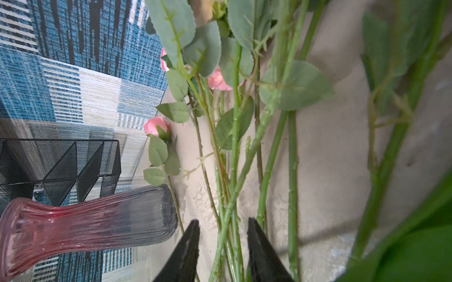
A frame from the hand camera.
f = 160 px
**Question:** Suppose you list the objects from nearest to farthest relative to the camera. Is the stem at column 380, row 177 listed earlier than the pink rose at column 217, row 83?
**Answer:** yes

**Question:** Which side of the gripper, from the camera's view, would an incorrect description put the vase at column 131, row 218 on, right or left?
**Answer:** right

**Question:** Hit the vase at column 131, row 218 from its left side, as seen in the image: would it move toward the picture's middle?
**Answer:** yes

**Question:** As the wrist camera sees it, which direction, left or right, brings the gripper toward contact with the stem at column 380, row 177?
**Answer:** right

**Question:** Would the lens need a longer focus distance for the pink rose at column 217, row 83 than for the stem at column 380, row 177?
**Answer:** yes

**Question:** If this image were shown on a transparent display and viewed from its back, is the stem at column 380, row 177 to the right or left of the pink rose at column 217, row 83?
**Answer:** left

